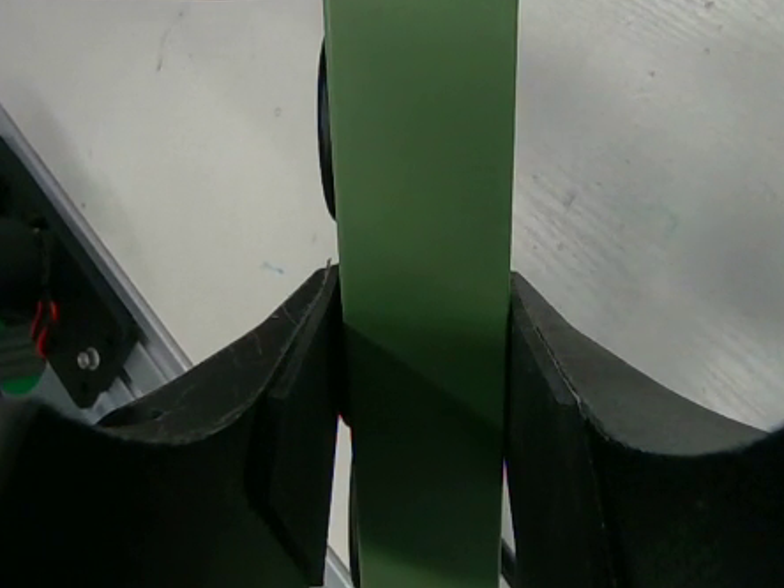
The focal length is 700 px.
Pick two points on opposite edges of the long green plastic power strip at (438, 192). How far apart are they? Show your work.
True size ≈ 2.7 cm
Opposite edges: (336, 192), (511, 192)
Size in the image = 511 − 336 = 175 px
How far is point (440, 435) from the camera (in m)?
0.124
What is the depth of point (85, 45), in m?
0.437
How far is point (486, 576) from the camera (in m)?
0.136
